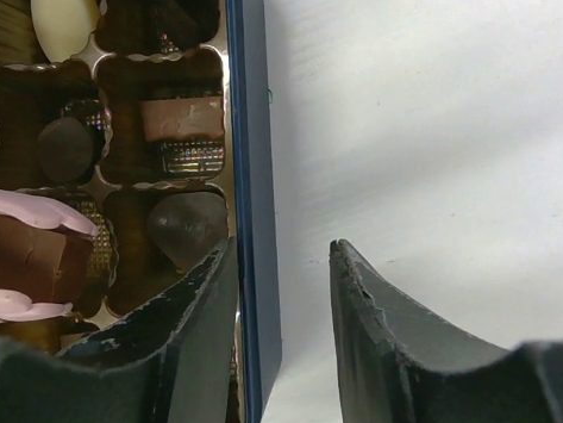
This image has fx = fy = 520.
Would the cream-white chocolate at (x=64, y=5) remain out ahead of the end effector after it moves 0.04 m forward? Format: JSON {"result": true}
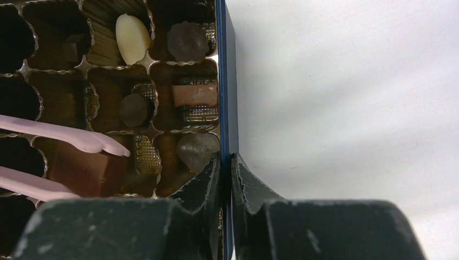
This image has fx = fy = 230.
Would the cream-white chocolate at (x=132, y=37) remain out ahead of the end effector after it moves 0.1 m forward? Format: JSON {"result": false}
